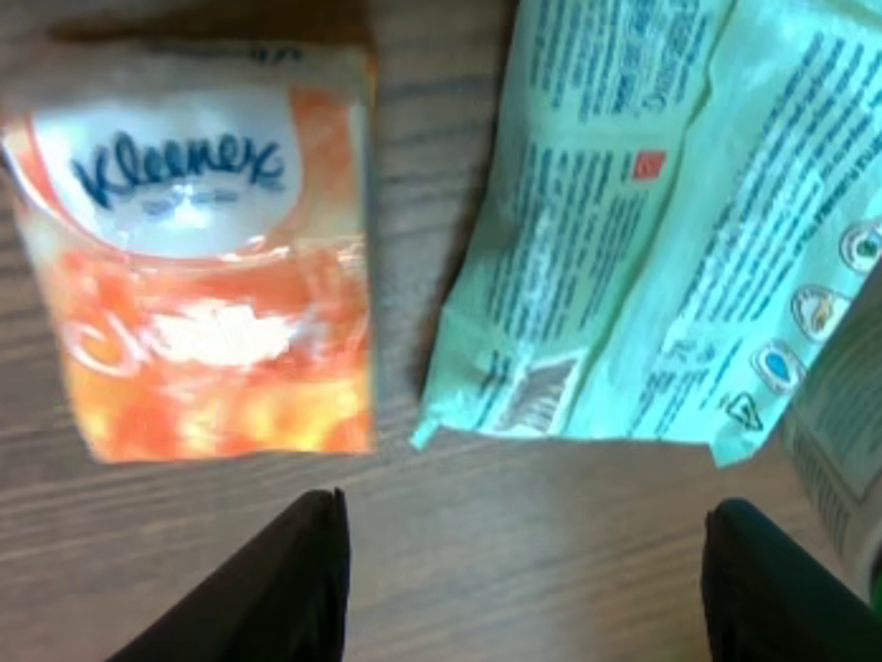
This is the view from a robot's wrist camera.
[request] If a finger tracing straight across the picture must touch the small packet located at (181,148) before the teal packet located at (738,84), does it start from the left or right?
[reply] left
[request] Of left or right, which half of the picture lacks the small packet located at (181,148)?
[reply] right
